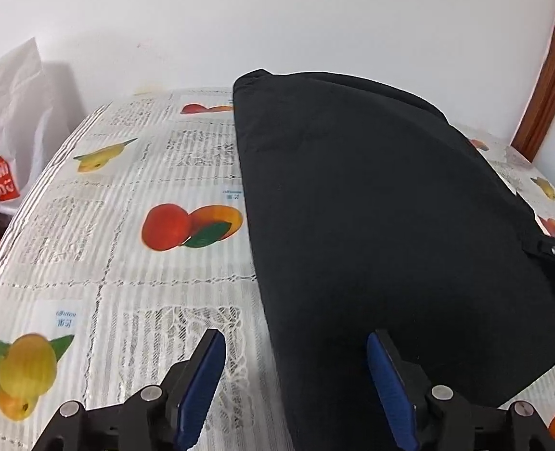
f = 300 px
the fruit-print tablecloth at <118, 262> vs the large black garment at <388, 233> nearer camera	The large black garment
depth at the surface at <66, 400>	11.6 centimeters
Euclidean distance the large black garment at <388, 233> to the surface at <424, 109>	20.6 centimeters
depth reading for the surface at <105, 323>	15.7 centimeters
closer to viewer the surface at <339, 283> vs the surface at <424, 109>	The surface at <339, 283>
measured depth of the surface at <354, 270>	14.0 centimeters
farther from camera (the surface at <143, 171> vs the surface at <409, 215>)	The surface at <143, 171>
